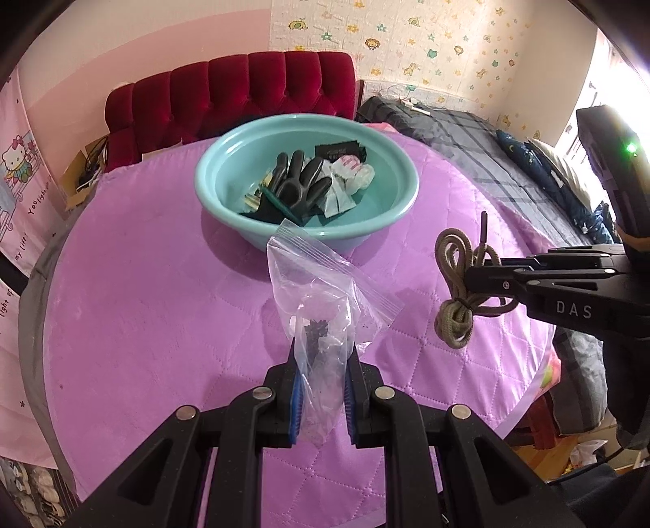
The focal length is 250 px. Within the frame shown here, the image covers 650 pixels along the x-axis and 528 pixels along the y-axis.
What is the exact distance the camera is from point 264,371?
0.769 feet

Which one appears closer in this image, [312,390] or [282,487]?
[312,390]

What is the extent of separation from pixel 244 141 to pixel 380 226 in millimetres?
249

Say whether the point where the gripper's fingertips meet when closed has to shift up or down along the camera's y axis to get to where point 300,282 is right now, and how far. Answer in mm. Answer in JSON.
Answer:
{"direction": "up", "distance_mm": 34}

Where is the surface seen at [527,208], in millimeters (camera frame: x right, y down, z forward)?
(985, -344, 842)

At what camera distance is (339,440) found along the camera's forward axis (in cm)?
20.6

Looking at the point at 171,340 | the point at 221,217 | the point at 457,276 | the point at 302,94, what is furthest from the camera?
the point at 302,94

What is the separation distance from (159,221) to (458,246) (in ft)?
1.27

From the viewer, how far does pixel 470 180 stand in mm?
439

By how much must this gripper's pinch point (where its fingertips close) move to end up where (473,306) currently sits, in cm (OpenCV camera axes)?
(11.2, -1.6, 2.7)

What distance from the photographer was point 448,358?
0.25 metres

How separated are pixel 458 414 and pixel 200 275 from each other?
293 millimetres

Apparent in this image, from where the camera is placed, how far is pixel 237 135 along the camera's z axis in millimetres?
303

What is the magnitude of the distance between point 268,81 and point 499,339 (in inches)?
49.37

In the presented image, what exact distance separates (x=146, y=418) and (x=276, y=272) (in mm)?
221

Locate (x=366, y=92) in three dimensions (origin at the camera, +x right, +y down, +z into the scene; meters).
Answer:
(0.273, -1.113, 1.148)

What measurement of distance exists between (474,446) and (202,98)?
4.178ft

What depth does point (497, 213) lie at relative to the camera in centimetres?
39.2

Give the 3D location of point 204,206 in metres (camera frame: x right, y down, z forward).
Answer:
(-0.113, -0.073, 0.218)

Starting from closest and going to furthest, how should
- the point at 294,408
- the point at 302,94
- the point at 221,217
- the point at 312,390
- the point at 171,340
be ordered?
the point at 294,408
the point at 312,390
the point at 221,217
the point at 171,340
the point at 302,94

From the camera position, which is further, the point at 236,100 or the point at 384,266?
the point at 236,100

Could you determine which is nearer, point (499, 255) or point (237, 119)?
point (499, 255)

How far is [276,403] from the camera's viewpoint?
77 mm

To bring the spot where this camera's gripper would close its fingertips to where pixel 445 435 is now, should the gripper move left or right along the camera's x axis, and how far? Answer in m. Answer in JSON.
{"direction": "right", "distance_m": 0.040}

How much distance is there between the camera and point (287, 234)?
0.16m

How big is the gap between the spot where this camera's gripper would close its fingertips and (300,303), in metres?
0.03

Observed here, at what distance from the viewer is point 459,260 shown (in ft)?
0.56
